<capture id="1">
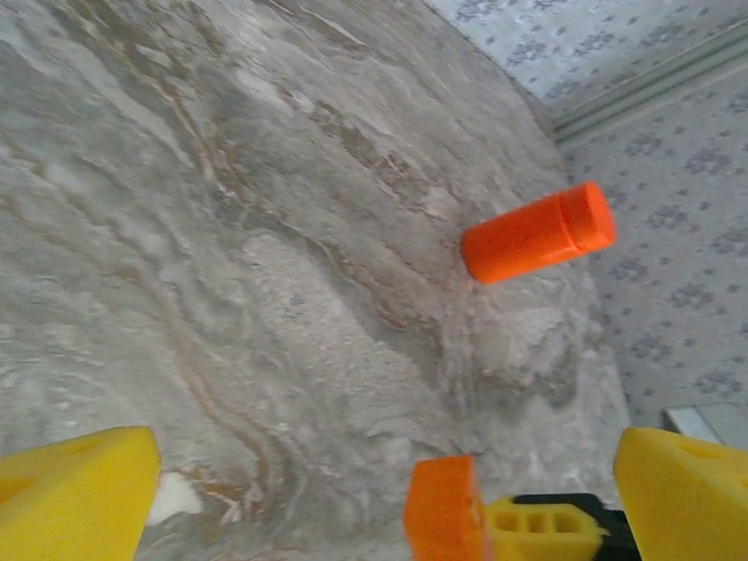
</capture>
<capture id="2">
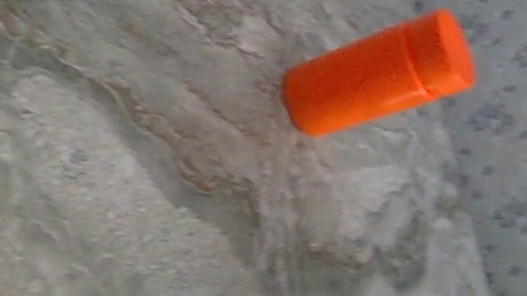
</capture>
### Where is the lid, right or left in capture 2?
right

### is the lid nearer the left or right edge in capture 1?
right

